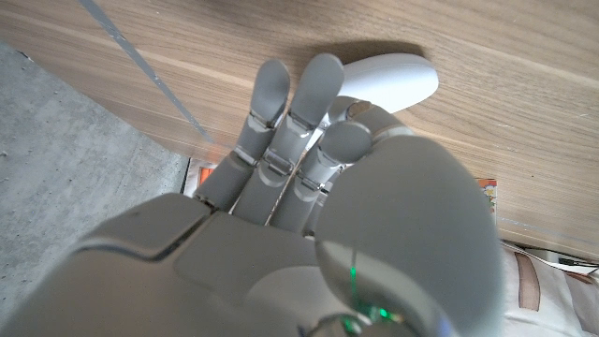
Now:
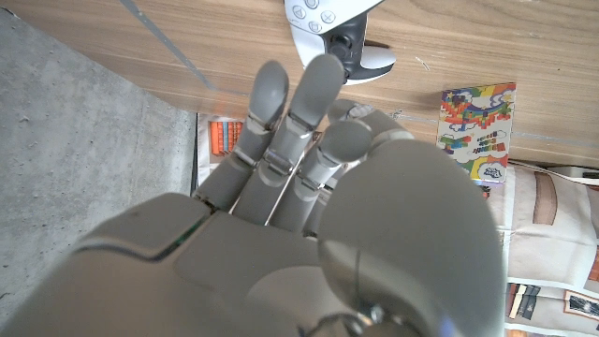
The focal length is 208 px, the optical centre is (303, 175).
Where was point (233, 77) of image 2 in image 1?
[234, 136]
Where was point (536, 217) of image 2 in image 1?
[522, 301]
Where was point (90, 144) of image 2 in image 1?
[68, 182]
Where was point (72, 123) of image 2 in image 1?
[55, 160]
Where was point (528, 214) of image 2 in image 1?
[514, 297]
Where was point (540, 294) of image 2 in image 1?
out of view
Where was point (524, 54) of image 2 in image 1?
[503, 161]
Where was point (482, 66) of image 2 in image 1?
[466, 164]
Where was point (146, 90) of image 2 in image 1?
[143, 133]
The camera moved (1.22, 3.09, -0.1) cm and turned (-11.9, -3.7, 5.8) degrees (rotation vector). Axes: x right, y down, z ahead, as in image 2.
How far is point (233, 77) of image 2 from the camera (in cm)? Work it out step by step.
Same point in image 1: (234, 136)
Lens distortion: small, but non-square pixels can throw off triangulation
Depth by eye ≈ 40.1 cm
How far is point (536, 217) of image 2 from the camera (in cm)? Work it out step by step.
Same point in image 1: (522, 301)
Lens distortion: small, but non-square pixels can throw off triangulation
Depth by eye ≈ 65.3 cm
